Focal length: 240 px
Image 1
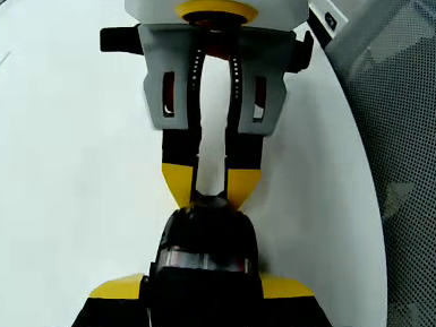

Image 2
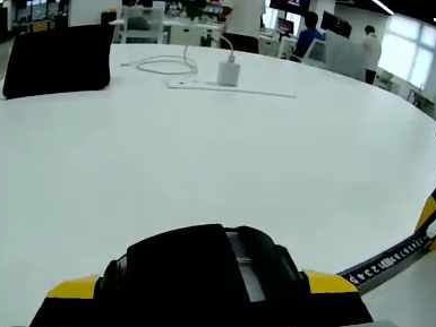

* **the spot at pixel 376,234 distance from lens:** 20.4 centimeters
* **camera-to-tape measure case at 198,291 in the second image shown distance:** 6.0 centimeters
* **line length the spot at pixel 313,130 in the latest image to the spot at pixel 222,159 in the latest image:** 20.9 centimeters
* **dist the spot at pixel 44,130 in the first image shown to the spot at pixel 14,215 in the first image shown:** 9.9 centimeters
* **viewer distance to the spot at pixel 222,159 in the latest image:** 27.0 centimeters
